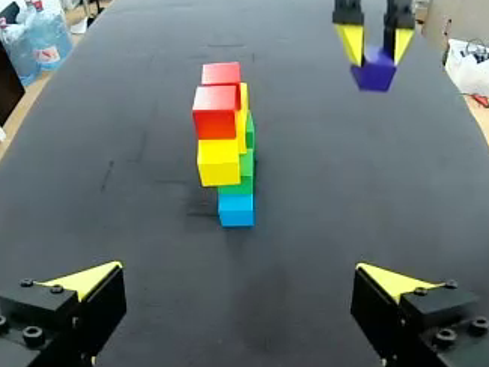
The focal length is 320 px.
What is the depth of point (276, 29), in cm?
53.3
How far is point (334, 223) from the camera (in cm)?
28.9
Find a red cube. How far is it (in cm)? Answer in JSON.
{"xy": [214, 104], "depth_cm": 22.7}
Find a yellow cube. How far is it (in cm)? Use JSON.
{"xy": [217, 157], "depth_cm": 23.2}
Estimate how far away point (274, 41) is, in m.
0.503
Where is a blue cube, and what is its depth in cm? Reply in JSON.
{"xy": [233, 205], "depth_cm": 27.3}
